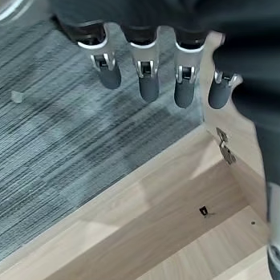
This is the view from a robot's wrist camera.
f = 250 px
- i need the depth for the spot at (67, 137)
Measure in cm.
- approx. 69.2 cm
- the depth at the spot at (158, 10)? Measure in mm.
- approx. 75 mm
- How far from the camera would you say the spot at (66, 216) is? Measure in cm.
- approx. 77.5 cm
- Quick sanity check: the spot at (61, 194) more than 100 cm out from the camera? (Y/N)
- N
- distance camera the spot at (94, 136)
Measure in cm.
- approx. 70.4 cm
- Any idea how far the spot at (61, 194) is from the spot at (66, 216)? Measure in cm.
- approx. 7.9 cm
